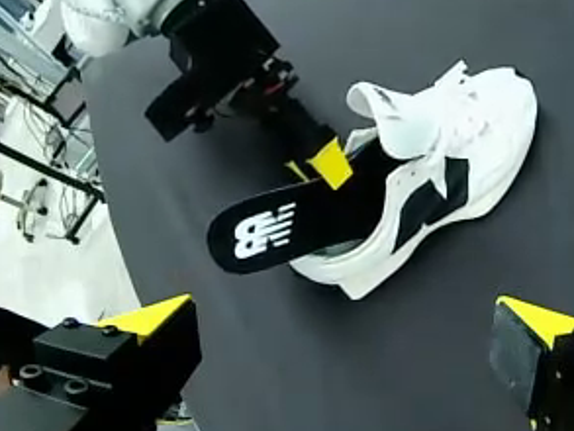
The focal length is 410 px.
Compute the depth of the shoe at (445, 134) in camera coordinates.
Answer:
32.4 centimetres.
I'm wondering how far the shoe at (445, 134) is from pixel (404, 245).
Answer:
Somewhere around 10.5 centimetres.
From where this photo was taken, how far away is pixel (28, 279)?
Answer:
Pixel (28, 279) sits about 241.2 centimetres away.
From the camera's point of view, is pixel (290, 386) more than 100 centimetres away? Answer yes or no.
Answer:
no
